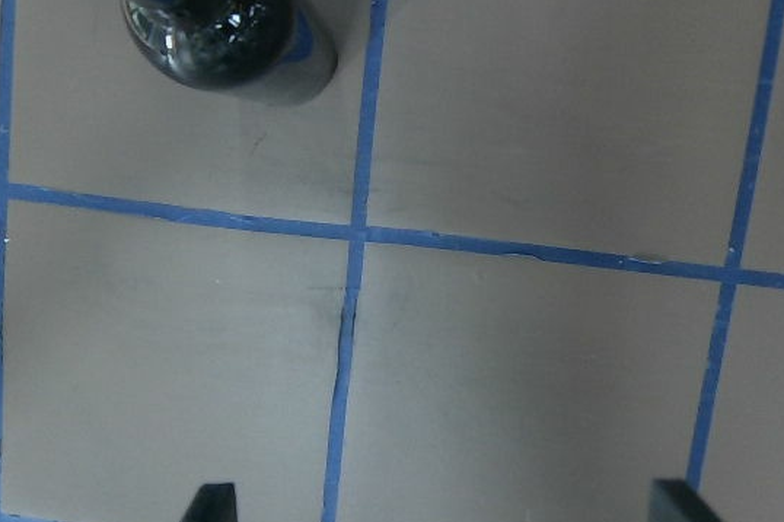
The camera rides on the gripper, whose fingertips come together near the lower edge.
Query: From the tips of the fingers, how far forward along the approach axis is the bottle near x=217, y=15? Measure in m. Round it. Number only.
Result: 0.11
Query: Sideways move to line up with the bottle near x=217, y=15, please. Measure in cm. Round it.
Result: 8 to the left
